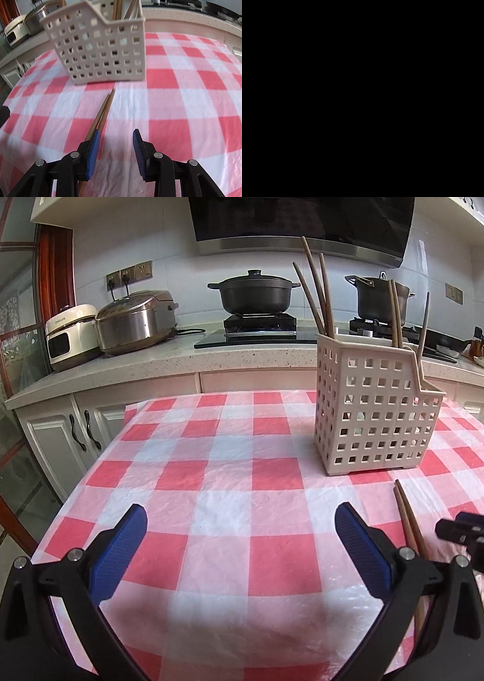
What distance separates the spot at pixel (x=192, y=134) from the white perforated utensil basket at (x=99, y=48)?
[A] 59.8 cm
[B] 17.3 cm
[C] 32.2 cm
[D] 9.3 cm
B
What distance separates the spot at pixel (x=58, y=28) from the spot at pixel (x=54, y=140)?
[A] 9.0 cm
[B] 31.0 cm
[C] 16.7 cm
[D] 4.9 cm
C
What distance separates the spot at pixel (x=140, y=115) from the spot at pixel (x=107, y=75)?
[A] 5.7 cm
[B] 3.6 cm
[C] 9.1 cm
C
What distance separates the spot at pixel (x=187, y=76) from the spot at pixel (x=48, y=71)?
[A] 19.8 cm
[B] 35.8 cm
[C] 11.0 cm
B
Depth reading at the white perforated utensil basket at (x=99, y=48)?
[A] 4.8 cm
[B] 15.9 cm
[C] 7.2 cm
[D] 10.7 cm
B
